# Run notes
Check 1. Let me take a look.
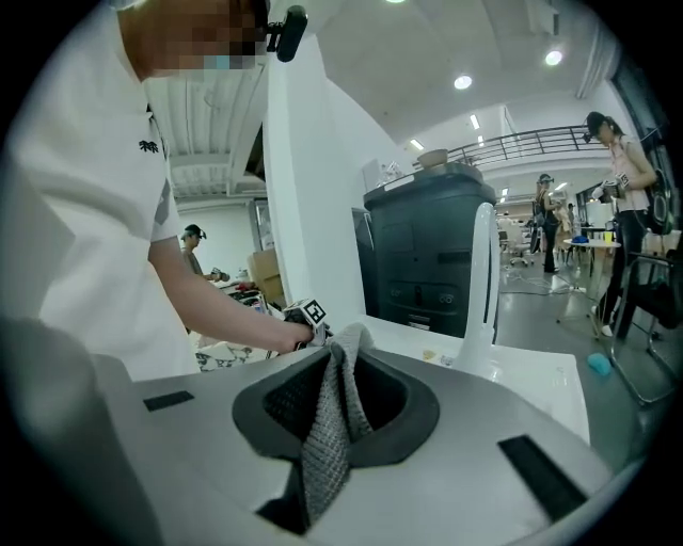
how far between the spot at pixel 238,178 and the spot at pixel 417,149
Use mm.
About 4080mm

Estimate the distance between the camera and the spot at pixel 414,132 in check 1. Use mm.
About 3019mm

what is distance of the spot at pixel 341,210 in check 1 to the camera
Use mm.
About 602mm

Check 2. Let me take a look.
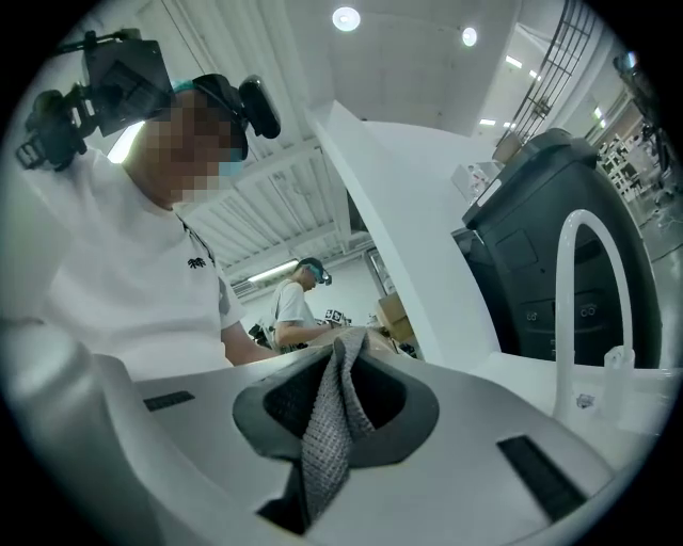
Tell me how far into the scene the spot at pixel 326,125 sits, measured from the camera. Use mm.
About 812mm

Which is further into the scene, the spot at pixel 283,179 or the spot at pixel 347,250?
The spot at pixel 347,250

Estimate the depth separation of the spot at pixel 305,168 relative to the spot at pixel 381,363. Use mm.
About 1713mm

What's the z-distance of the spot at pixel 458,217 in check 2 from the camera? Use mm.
About 1593mm

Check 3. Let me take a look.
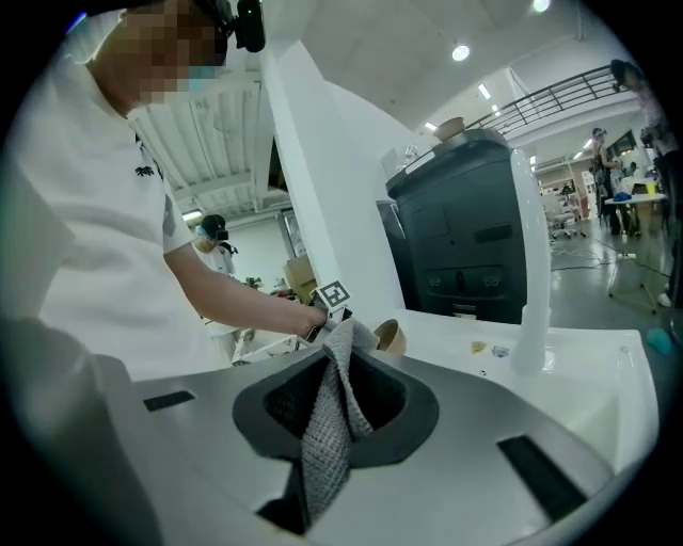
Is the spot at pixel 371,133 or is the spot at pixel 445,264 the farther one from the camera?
The spot at pixel 371,133

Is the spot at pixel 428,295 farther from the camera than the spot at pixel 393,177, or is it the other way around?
The spot at pixel 428,295

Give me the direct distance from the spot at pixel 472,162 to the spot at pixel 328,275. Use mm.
About 619mm

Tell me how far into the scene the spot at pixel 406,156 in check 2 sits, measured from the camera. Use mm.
About 1834mm

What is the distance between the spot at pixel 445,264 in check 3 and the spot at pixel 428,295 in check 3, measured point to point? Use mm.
About 178mm

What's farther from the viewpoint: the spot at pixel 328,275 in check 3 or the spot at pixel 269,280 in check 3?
The spot at pixel 269,280 in check 3

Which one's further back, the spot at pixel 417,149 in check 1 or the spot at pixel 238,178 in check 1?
The spot at pixel 417,149 in check 1

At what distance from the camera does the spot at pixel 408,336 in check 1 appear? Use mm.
About 470mm

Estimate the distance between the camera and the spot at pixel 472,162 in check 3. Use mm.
About 363mm

